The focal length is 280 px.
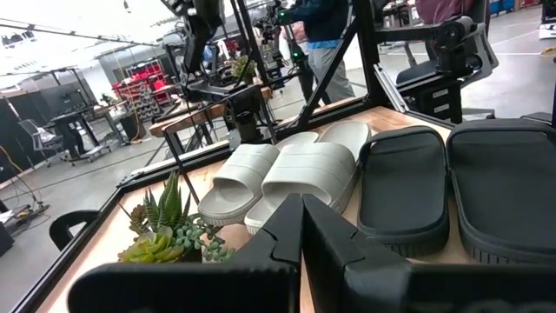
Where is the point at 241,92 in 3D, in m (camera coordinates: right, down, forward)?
(-0.096, -0.168, 0.713)

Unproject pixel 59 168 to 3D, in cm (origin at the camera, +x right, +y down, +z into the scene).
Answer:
(-432.0, 18.1, 546.0)

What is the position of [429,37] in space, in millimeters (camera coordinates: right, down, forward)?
(398, -322, 741)

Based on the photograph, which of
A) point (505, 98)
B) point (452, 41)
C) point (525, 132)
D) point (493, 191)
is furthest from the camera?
point (505, 98)

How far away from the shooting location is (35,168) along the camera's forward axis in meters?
5.317

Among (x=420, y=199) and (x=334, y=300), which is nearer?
(x=334, y=300)

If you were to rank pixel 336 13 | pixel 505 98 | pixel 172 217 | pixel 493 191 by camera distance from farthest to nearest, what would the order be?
pixel 505 98, pixel 336 13, pixel 172 217, pixel 493 191

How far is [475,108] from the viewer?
8.047 ft

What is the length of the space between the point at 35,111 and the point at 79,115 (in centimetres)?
67.6

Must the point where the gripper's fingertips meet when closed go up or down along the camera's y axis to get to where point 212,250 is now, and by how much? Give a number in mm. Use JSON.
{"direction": "down", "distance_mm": 93}

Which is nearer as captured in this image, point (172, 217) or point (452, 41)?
point (172, 217)

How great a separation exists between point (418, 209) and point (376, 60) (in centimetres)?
57.5

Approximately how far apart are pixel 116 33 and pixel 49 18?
979mm

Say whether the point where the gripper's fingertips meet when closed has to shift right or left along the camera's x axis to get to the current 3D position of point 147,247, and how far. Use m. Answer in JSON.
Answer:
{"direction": "left", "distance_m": 0.164}

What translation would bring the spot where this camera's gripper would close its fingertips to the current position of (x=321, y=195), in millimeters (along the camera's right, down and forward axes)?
(37, 22, 210)

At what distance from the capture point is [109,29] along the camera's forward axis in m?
5.031

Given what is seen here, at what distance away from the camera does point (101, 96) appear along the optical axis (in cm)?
547.2

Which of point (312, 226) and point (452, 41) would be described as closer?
point (312, 226)

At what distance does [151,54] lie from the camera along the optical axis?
5.551 meters

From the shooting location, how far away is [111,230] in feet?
1.837

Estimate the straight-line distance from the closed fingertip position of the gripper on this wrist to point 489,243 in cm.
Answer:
17.1

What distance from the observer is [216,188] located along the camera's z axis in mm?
429

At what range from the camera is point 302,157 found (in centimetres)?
35.0

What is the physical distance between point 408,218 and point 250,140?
0.556 metres

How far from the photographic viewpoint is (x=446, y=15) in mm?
2088

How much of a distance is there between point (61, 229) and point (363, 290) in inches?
28.04

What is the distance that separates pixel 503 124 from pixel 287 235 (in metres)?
0.311
